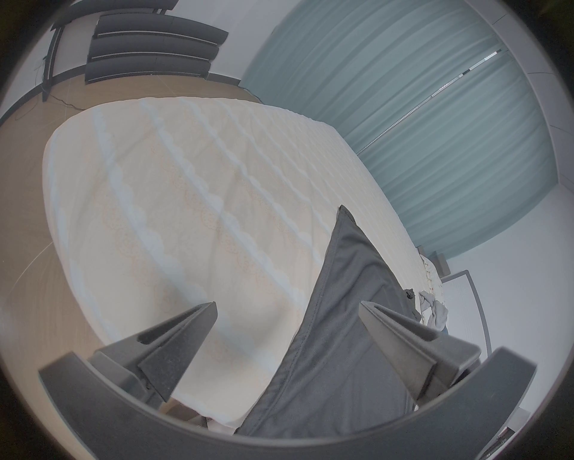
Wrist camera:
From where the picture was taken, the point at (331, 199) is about 36.5 cm away.
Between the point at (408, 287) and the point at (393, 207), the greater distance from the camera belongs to the point at (393, 207).
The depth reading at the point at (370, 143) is 122.8 cm.
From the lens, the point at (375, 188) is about 94.9 cm away.
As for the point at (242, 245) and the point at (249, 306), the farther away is the point at (242, 245).
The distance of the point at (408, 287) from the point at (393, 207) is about 120.3 cm.
